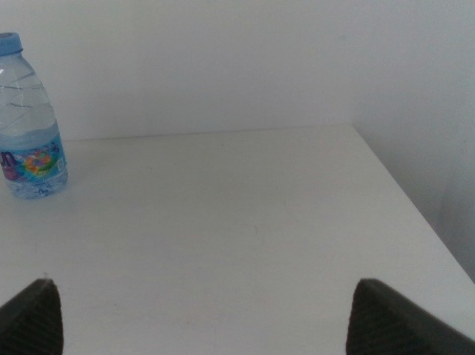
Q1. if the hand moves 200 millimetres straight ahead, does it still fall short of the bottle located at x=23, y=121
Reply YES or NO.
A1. YES

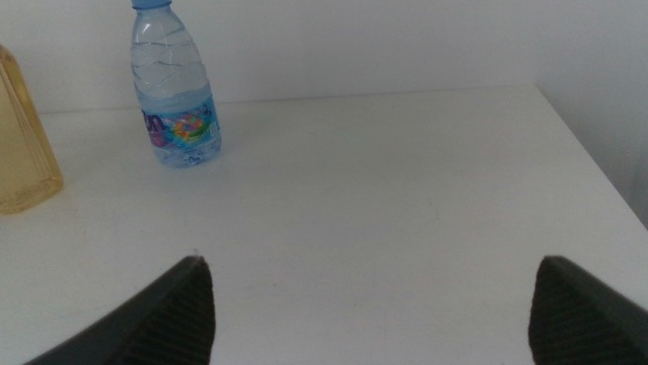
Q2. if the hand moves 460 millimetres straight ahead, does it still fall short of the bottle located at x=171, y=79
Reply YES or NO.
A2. NO

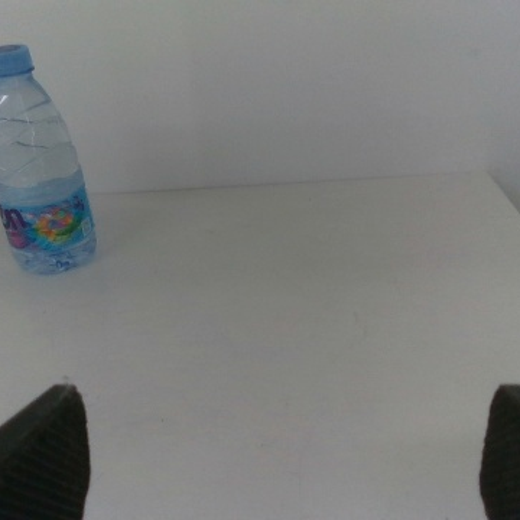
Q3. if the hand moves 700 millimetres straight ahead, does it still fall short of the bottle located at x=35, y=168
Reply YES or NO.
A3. NO

